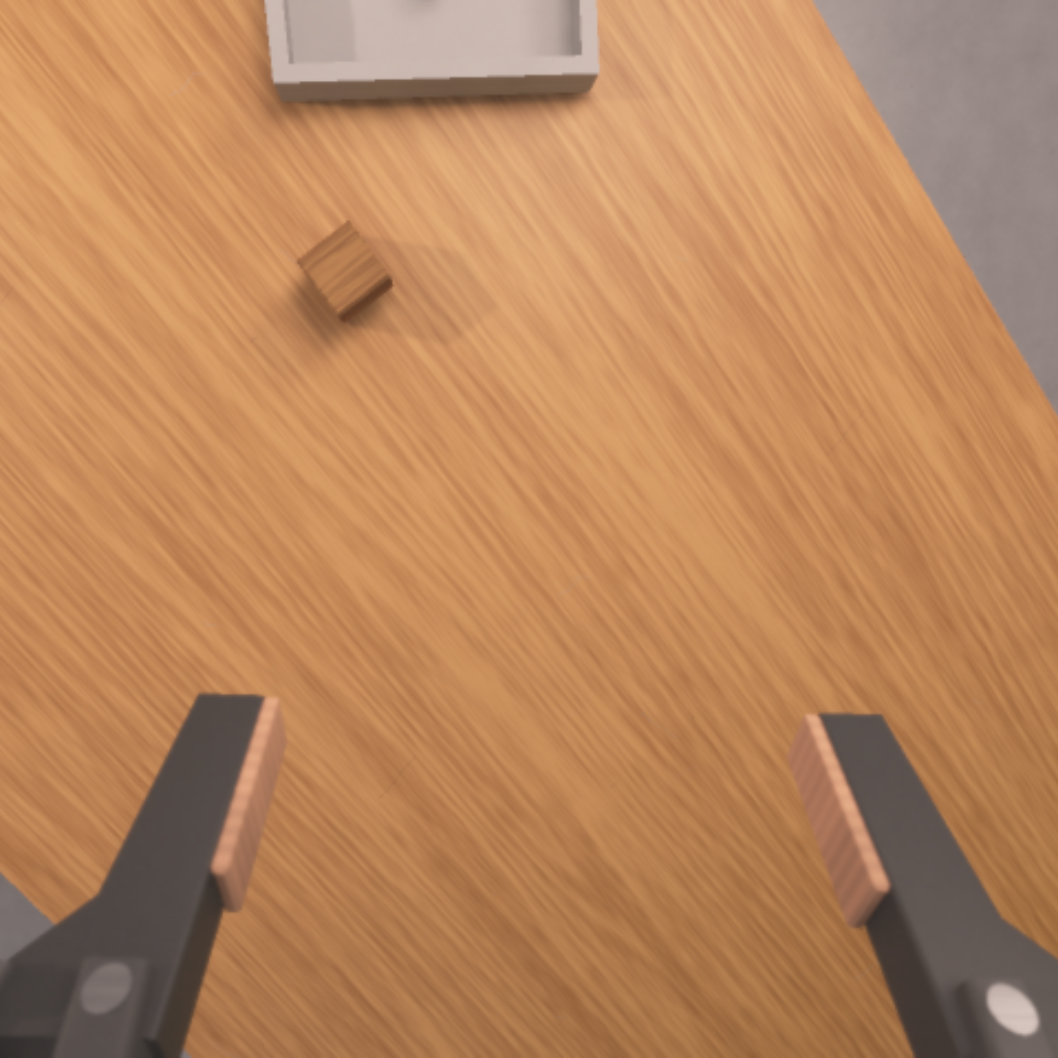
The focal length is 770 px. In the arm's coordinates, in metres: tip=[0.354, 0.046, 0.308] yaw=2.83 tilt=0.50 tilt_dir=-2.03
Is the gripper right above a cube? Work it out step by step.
Cube: at (344, 272)
Where the gripper would land: (462, 516)
Error right in the image: about -0.047 m
Error up in the image: about 0.095 m
Image right, in the arm's axes = (cos(yaw), sin(yaw)) = (cos(2.83), sin(2.83)) = (-0.952, 0.307)
Image up, in the arm's axes = (-sin(yaw), cos(yaw)) = (-0.307, -0.952)
Move = error right * image right + error up * image up = -0.047 * (-0.952, 0.307) + 0.095 * (-0.307, -0.952) = (0.016, -0.105) m
Goal = tip + move = (0.354, 0.046) + (0.016, -0.105) = (0.370, -0.059) m
Length of the move = sqrt(0.016^2 + (-0.105)^2) = 0.106 m
Lined up (within 0.02 m)? 0.106 >= 0.02, so no
